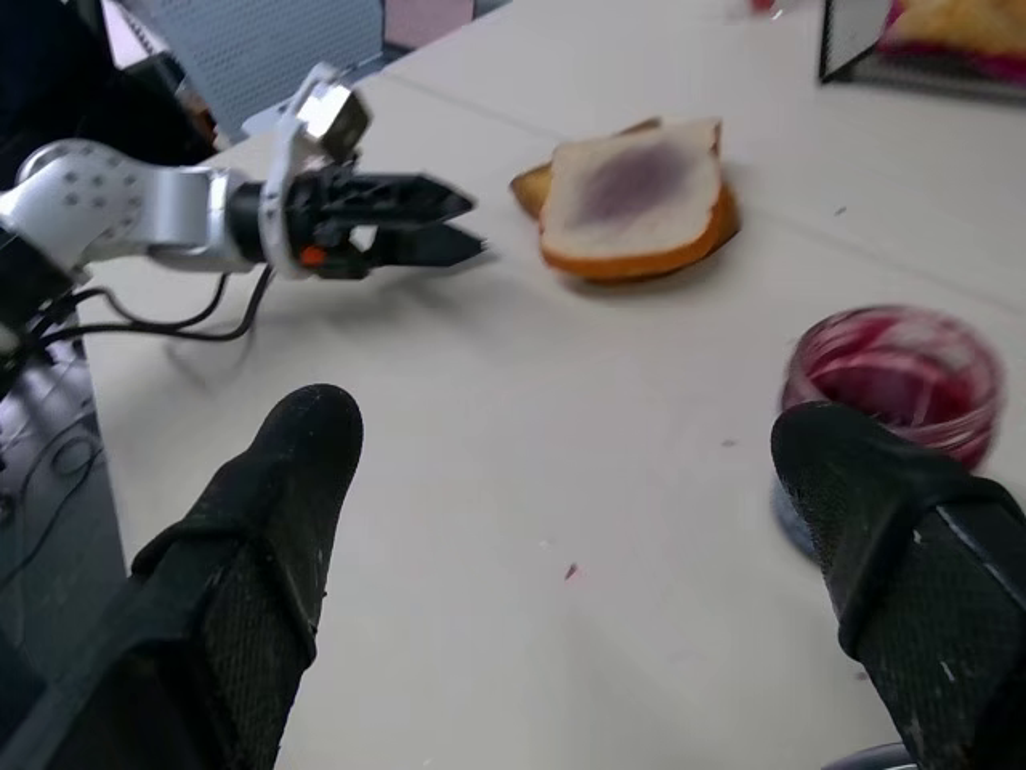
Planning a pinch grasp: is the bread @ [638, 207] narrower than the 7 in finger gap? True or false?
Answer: True.
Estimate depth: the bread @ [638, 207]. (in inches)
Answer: About 14.1 in.
